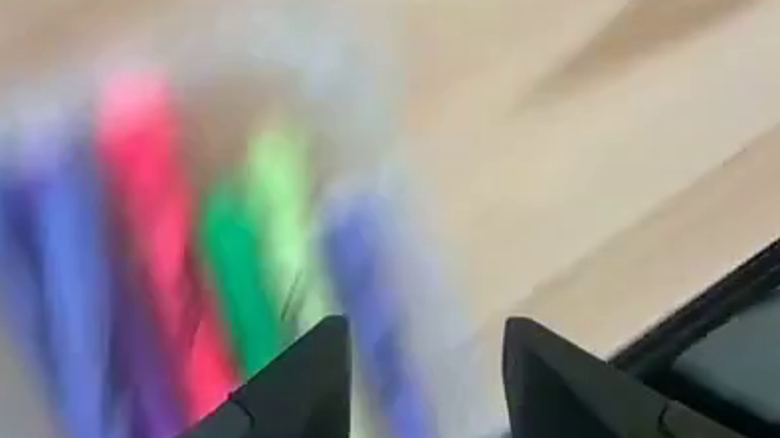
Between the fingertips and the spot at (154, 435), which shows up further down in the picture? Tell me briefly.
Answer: The spot at (154, 435) is further down in the picture.
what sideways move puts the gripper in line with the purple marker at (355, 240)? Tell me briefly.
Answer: Just about 19 mm to the left.
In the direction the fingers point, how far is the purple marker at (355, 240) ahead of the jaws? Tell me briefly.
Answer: The purple marker at (355, 240): 118 mm.
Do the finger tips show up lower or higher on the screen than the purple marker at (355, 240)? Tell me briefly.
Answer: In the image, the finger tips appear lower than the purple marker at (355, 240).
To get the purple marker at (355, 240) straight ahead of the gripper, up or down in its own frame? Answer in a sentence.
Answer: Move the gripper down.
